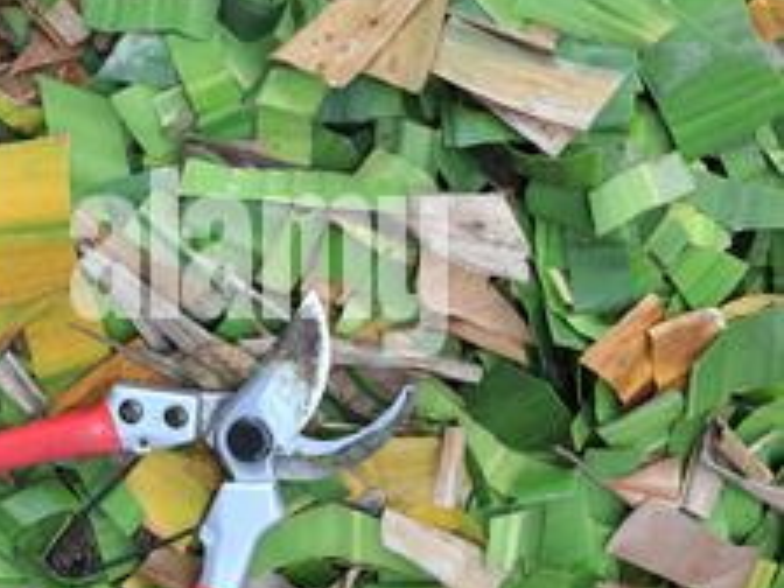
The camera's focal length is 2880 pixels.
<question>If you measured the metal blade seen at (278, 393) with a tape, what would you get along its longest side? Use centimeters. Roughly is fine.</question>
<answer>7 cm</answer>
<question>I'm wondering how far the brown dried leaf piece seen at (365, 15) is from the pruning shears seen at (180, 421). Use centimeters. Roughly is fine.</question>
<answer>16 cm</answer>
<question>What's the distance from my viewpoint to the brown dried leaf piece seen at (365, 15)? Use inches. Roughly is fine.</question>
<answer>41 in</answer>
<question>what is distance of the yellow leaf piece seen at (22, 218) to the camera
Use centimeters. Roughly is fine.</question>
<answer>101 cm</answer>
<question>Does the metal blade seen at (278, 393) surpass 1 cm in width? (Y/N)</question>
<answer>Y</answer>
